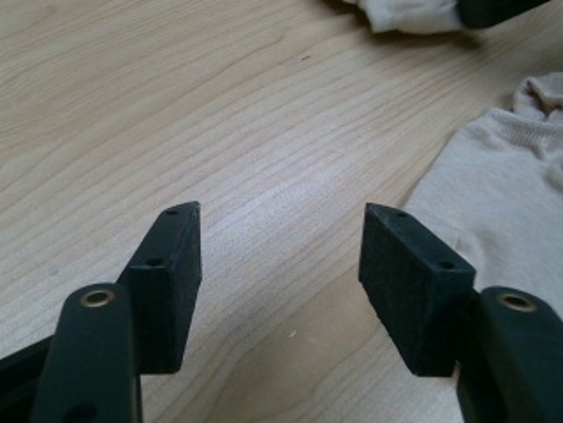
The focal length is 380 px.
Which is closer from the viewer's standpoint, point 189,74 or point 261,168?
point 261,168

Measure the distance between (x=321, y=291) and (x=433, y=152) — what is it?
0.091m

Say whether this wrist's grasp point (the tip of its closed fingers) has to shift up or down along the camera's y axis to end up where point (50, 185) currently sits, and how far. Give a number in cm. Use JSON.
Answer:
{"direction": "up", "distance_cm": 1.8}

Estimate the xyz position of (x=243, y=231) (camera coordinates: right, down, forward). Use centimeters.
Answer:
(-1.5, 0.8, 15.0)

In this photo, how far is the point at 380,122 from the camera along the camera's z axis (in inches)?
7.51

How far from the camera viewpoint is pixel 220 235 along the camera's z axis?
5.82 inches

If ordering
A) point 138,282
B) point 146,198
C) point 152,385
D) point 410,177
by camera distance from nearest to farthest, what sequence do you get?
point 138,282 → point 152,385 → point 146,198 → point 410,177

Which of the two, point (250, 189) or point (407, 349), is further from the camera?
point (250, 189)

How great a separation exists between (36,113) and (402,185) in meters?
0.169

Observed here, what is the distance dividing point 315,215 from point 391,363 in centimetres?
6.1

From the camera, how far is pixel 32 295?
126 mm

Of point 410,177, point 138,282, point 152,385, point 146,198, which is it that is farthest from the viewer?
point 410,177

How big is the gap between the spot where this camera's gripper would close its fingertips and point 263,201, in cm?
4.6

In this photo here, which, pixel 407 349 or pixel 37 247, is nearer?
pixel 407 349

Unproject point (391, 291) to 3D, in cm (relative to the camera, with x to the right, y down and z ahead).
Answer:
(2.4, 1.8, 8.9)

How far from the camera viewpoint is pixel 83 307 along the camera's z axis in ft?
0.207

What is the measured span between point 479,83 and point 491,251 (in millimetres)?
103

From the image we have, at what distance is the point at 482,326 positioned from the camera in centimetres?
6.6

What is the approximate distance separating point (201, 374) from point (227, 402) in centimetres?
1.2

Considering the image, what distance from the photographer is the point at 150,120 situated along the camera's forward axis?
0.173 m

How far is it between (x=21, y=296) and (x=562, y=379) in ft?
0.480

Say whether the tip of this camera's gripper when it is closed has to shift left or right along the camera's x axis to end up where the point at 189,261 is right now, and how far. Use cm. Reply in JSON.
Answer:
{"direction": "left", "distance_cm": 2.0}

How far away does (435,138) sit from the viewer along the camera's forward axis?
0.624 ft

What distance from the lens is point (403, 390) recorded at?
5.06 inches

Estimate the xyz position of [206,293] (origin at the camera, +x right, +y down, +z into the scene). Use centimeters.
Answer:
(-2.7, 2.9, 13.6)

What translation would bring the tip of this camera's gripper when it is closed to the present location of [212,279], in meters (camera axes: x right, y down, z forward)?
(-0.024, 0.017, 0.024)

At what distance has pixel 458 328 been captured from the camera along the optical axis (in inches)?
2.91
